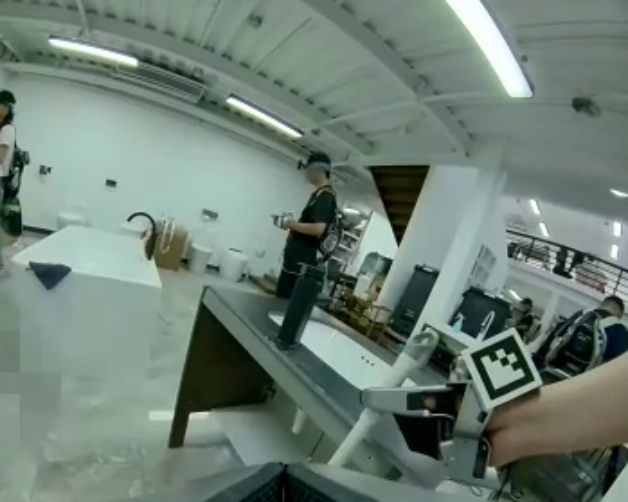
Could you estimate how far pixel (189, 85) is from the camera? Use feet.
11.8
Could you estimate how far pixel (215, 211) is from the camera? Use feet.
15.5
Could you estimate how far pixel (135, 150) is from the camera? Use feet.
12.6
